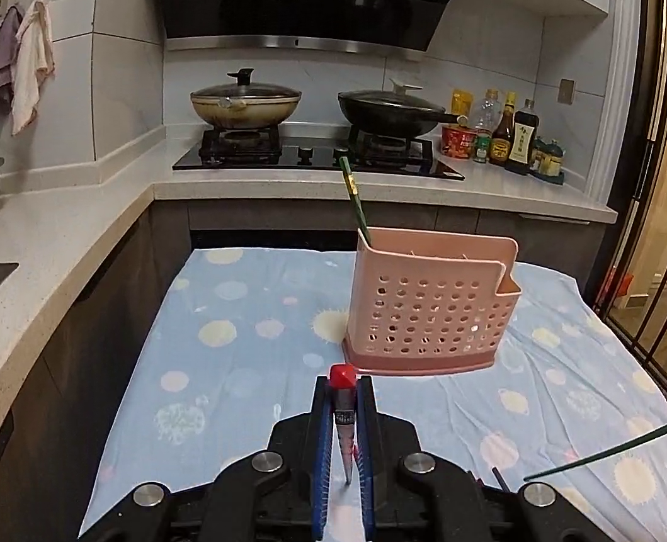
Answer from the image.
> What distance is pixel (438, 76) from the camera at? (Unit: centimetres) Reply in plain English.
Measured from the camera, pixel (438, 76) is 129.2 centimetres away.
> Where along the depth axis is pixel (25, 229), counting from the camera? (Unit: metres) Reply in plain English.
The distance from the camera to pixel (25, 229) is 0.536 metres.
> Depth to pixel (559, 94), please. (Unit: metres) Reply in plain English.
Pixel (559, 94) sits 1.194 metres from the camera.
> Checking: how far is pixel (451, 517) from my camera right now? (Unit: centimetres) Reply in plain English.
From where the picture was taken, pixel (451, 517) is about 5.4 centimetres away.
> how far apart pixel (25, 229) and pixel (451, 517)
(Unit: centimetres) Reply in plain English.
From pixel (25, 229) to pixel (451, 517) it is 76.1 centimetres.
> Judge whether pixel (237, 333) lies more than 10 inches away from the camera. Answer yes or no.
Yes.
